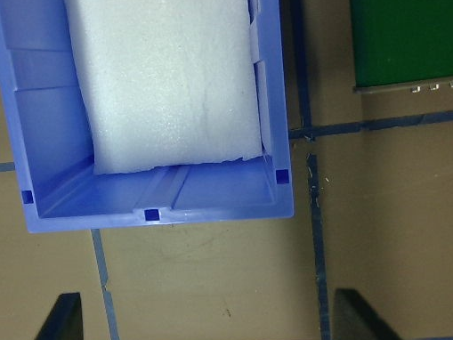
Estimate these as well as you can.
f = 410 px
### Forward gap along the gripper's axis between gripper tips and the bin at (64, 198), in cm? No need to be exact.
Roughly 19 centimeters.

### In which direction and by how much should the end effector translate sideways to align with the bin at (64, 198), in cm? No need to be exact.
11 centimeters left.

